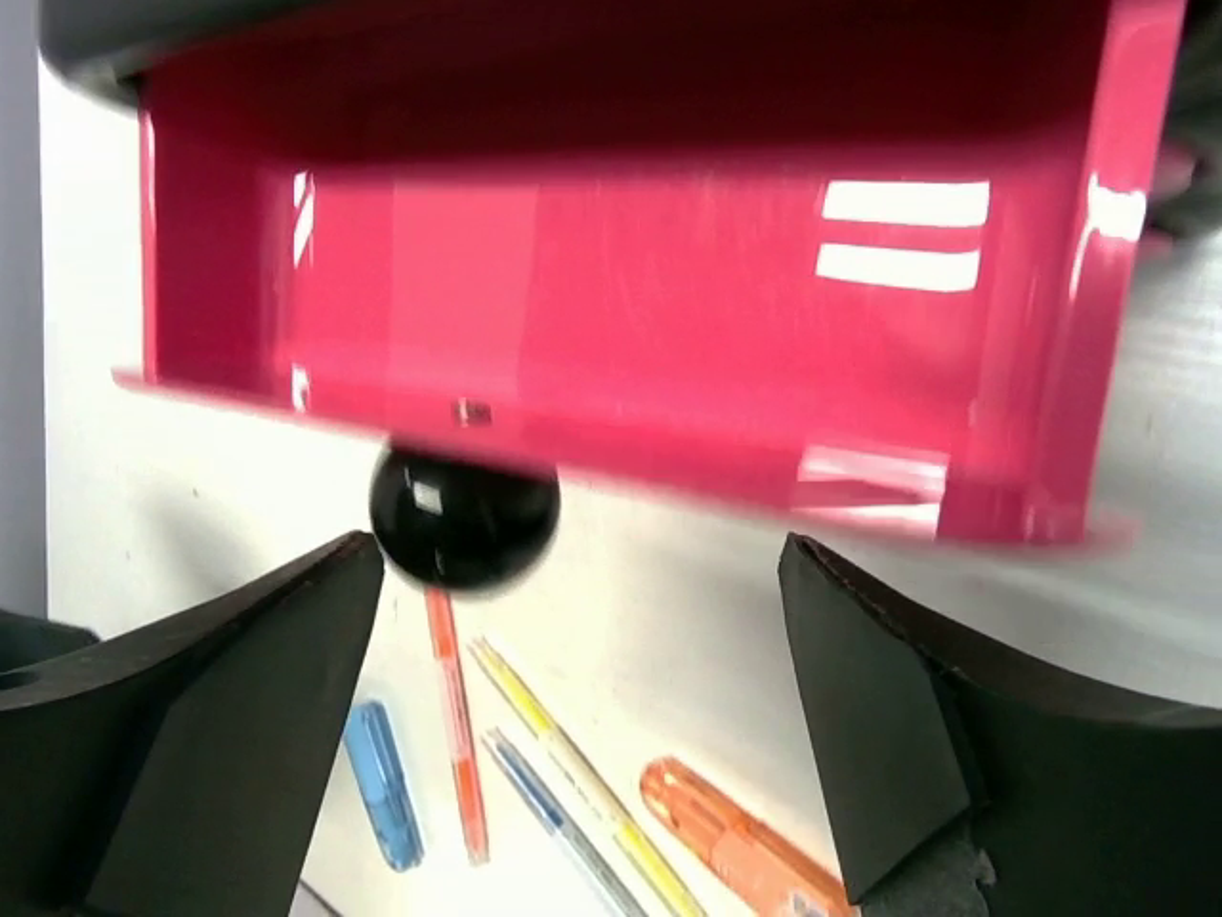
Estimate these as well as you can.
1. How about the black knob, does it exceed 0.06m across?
No.
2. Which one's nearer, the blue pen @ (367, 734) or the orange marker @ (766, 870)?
The orange marker.
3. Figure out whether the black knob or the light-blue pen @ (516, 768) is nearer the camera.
The black knob.
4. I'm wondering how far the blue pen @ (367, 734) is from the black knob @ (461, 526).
0.313m.
